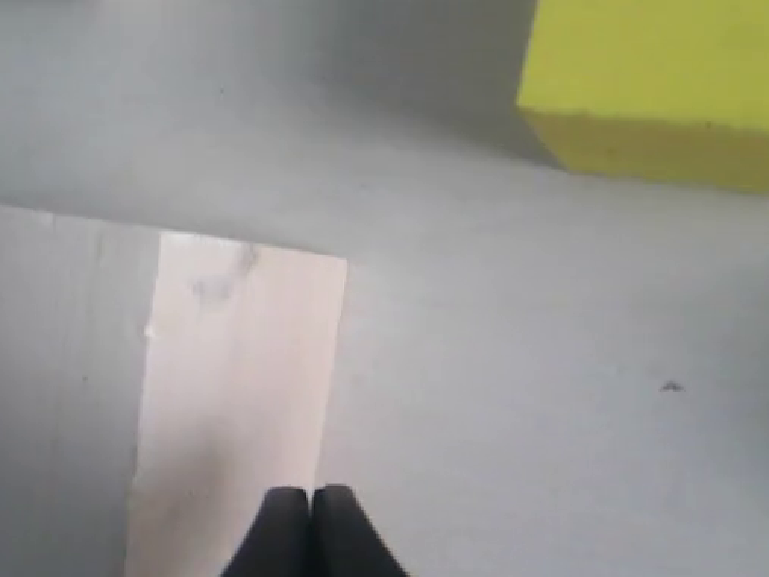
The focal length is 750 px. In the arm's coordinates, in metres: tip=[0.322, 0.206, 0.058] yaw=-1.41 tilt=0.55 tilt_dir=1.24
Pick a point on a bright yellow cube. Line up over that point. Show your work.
Bright yellow cube: pixel (668, 91)
Spot straight below the gripper: (439, 448)
Offset right in the image: about 0.047 m
Offset up in the image: about 0.070 m
Image right, in the arm's axes = (cos(yaw), sin(yaw)) = (cos(-1.41), sin(-1.41)) = (0.160, -0.987)
Image up, in the arm's axes = (-sin(yaw), cos(yaw)) = (0.987, 0.160)
Move = offset right * image right + offset up * image up = 0.047 * (0.160, -0.987) + 0.070 * (0.987, 0.160) = (0.077, -0.035) m
Target = tip + move = (0.322, 0.206) + (0.077, -0.035) = (0.399, 0.171) m
Distance to move = sqrt(0.077^2 + (-0.035)^2) = 0.085 m
Lined up before moving (within 0.02 m)? 0.085 >= 0.02, so no
